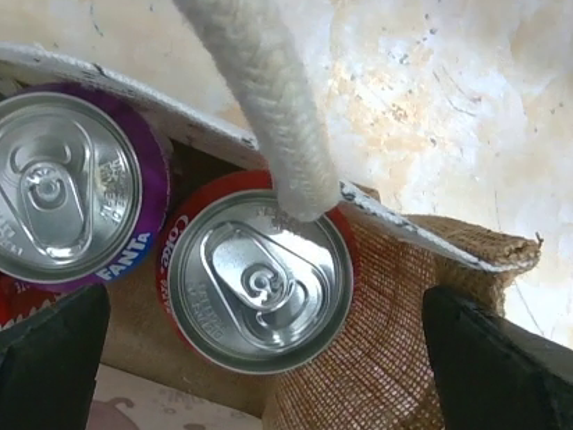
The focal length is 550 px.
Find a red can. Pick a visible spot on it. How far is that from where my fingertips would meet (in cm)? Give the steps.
Where the fingertips would meet: at (266, 300), depth ≈ 14.9 cm
Red can: at (253, 281), depth ≈ 15.7 cm
Forward = object depth - fingertip depth = 15.7 - 14.9 = 0.8 cm
Right of the fingertips ≈ -0.4 cm
Down from the fingertips ≈ -0.4 cm
Straight-line distance = sqrt(forward^2 + right^2 + down^2) = sqrt(0.8^2 + (-0.4)^2 + (-0.4)^2) = 1.0 cm
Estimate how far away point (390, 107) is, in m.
0.269
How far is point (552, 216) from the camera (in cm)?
27.7
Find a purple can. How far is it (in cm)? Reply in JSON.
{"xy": [59, 174], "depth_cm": 15.2}
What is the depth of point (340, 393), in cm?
17.4
